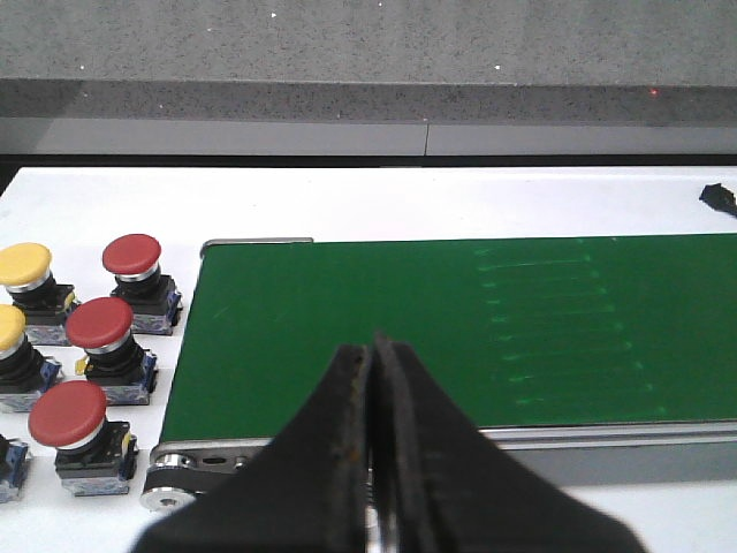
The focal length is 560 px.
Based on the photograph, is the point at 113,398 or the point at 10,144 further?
the point at 10,144

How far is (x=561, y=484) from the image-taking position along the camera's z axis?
345 mm

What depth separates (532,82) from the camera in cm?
52.5

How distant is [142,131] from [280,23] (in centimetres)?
18.8

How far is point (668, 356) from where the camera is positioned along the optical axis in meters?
0.336

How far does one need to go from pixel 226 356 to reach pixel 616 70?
448 millimetres

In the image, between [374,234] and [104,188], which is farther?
[104,188]

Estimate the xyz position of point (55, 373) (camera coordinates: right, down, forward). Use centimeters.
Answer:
(-21.3, 8.3, 38.7)

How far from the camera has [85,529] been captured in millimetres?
329

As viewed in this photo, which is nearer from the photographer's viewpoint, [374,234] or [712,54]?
[374,234]

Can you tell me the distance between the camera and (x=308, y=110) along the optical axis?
1.781 ft

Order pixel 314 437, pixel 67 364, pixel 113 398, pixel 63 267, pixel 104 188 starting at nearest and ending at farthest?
pixel 314 437, pixel 113 398, pixel 67 364, pixel 63 267, pixel 104 188

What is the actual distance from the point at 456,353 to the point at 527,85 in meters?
0.299

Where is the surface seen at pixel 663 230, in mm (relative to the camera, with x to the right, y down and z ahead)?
(270, -18, 523)

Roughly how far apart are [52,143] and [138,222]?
14.5 centimetres

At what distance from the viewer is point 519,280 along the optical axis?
381mm

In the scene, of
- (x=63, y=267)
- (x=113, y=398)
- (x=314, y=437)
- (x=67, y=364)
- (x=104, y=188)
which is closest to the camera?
(x=314, y=437)

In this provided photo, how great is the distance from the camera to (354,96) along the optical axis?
20.91 inches

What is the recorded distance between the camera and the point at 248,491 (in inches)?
2.28

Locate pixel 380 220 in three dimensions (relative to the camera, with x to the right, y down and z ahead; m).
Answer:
(0.010, -0.029, 0.530)

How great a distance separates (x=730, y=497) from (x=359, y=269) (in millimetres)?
269

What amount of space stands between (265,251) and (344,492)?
34.8 cm

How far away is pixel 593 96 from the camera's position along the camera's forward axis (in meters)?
0.532
